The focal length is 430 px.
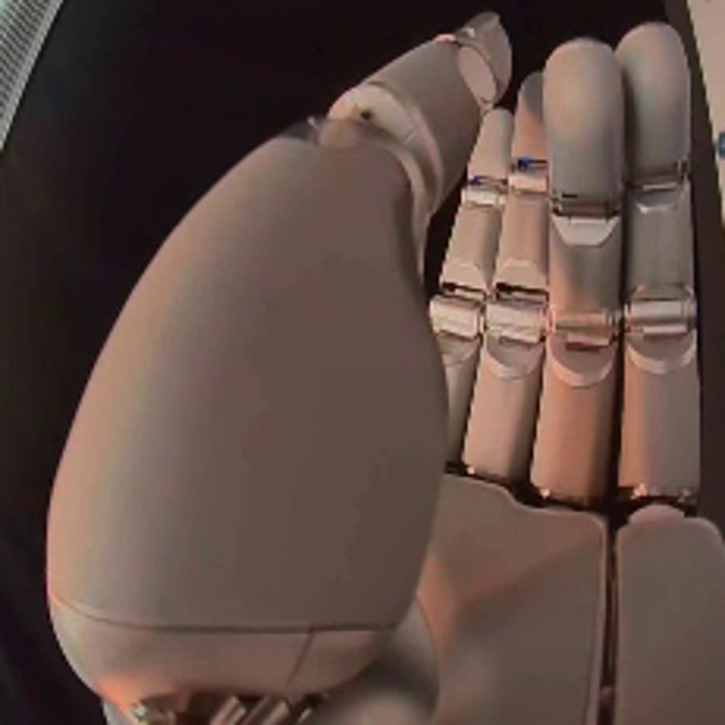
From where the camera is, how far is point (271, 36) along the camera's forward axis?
819mm

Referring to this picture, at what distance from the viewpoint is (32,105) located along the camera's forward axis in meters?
1.203

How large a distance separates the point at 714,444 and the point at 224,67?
1045 millimetres

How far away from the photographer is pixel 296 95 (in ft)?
2.592

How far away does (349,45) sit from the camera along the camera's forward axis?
749mm

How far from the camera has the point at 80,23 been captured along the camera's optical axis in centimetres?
113.6

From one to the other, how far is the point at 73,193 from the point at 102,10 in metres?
0.558

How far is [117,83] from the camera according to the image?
40.00 inches

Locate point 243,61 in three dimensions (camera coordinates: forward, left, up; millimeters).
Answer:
(845, 284, 538)

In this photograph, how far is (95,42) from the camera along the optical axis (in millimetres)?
1082

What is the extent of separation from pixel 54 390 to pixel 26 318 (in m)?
0.246

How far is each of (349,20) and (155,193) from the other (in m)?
0.571

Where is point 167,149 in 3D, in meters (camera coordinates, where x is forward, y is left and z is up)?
(0.921, 0.484, 0.394)

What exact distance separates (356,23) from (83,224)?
880 mm

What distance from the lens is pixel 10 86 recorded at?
3.787 ft

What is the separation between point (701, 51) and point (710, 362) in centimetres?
20.9

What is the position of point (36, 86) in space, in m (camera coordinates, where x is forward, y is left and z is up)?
(1.208, 1.285, 0.755)

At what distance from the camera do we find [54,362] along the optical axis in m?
1.076
